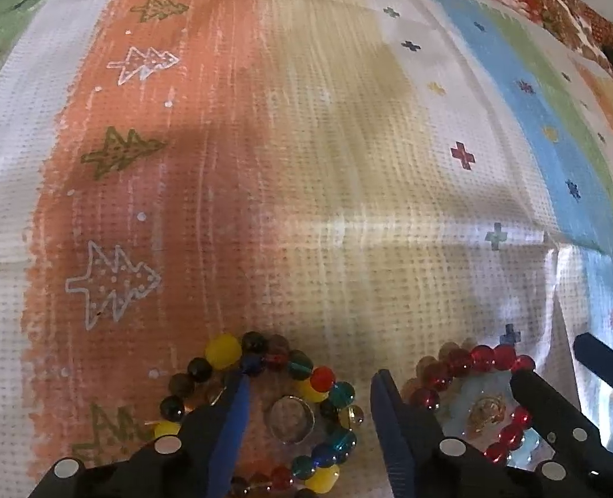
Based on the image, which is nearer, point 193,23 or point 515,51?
point 193,23

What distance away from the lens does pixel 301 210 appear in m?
0.156

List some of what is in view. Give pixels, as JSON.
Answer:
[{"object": "multicolour bracelet", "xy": [267, 432]}]

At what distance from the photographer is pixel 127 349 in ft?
0.392

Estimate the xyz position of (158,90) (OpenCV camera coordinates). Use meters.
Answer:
(-0.080, -0.089, 0.167)

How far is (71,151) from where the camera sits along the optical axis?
14.1 centimetres

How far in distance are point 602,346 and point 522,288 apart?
61 mm

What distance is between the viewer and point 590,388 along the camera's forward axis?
0.165 metres

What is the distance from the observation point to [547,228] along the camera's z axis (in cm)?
20.0

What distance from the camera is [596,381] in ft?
0.556

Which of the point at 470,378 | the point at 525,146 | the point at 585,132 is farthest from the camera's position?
the point at 585,132

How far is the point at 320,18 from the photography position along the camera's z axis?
0.228 m

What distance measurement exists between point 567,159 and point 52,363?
398mm

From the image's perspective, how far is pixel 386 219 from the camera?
16.5 cm

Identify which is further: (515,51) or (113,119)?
(515,51)

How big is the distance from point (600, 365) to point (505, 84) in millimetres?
260

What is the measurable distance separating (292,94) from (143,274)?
0.125 meters

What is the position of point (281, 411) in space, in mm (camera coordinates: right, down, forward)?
(-10, 63, 126)
